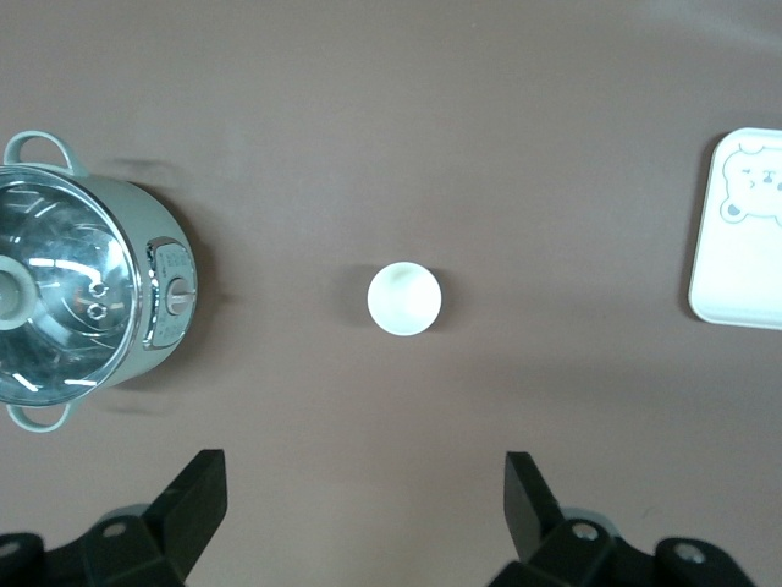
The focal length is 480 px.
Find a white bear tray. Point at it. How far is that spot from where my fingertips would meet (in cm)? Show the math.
Where the fingertips would meet: at (365, 478), depth ≈ 16.4 cm
White bear tray: at (737, 272), depth ≈ 54.7 cm
Ahead = object depth - fingertip depth = 54.7 - 16.4 = 38.3 cm
Right of the fingertips ≈ 40.9 cm
Down from the fingertips ≈ -9.3 cm
Distance = sqrt(ahead^2 + right^2 + down^2) = sqrt(38.3^2 + 40.9^2 + (-9.3)^2) = 56.8 cm
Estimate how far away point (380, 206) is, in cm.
57.1
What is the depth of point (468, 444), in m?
0.598
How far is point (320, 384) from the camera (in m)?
0.601
